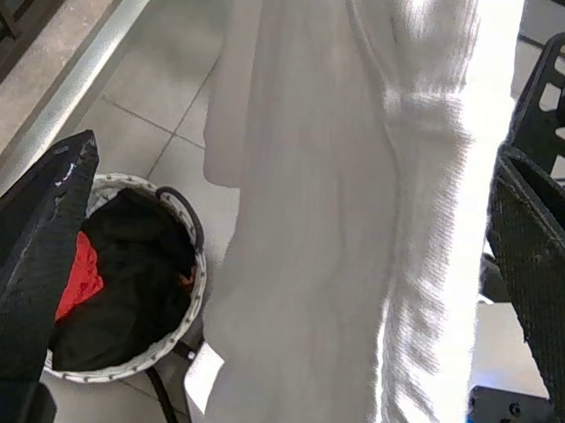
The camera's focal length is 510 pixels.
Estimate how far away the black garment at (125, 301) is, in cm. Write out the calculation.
Actual size ≈ 31.1 cm
Edge pixels: (107, 367), (154, 198)
Size in pixels = sqrt((154 - 107)^2 + (367 - 198)^2) = 175 px
Distance from the camera = focal length * actual size / size in pixels = 510 * 31.1 / 175 = 90.6 cm
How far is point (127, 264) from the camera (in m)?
0.943
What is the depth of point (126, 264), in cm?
94.3
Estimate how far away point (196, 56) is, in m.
1.498
